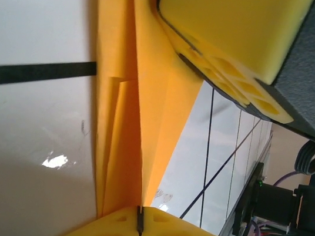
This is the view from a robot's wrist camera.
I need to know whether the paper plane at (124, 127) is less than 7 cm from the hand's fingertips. yes
